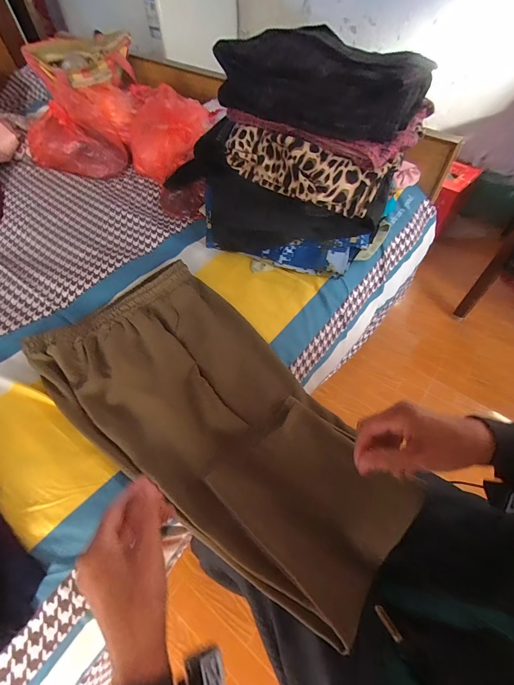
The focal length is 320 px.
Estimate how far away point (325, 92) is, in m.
0.51
